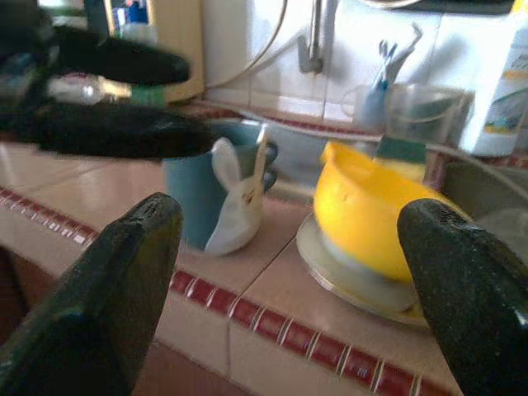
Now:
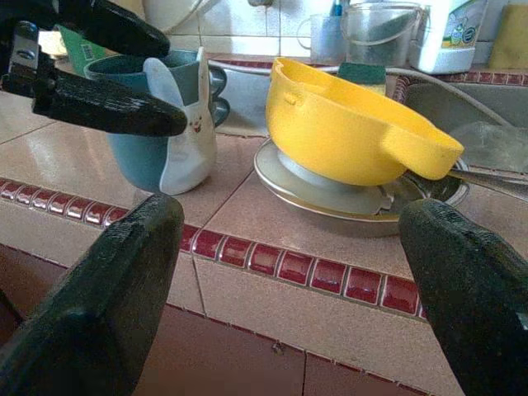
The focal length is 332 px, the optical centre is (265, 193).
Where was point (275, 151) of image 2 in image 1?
[317, 228]
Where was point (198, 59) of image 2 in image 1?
[258, 141]
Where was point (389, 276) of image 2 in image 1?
[423, 377]
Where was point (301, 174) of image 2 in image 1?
[340, 257]
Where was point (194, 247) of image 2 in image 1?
[231, 314]
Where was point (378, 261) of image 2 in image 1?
[411, 359]
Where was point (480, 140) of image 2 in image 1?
[519, 227]
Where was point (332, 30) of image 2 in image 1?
[375, 103]
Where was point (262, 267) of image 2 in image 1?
[294, 345]
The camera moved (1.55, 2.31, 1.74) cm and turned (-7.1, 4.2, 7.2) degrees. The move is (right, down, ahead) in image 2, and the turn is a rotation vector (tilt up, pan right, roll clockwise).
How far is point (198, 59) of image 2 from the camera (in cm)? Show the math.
Match in image 1: (258, 141)
Lens distortion: small
With the camera's turn undone = (258, 141) rotated by (7.1, -4.2, -7.2) degrees = (224, 100)
Parallax in y = 100 - 59 = 41 px
Pixels from centre = 100 - 193 = -93 px
Depth = (focal length * move down - pixels from centre * move ahead) / parallax = (332 * 2.31 - (-93) * 1.74) / 41 = (766.92 - (-161.82)) / 41 = 928.74 / 41 = 22.7 cm
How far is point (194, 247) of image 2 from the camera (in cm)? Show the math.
Match in image 1: (231, 314)
Lens distortion: small
With the camera's turn undone = (231, 314) rotated by (7.1, -4.2, -7.2) degrees = (220, 275)
Parallax in y = 275 - 247 = 28 px
Pixels from centre = 275 - 193 = 82 px
Depth = (focal length * move down - pixels from centre * move ahead) / parallax = (332 * 2.31 - 82 * 1.74) / 28 = (766.92 - 142.68) / 28 = 624.24 / 28 = 22.3 cm
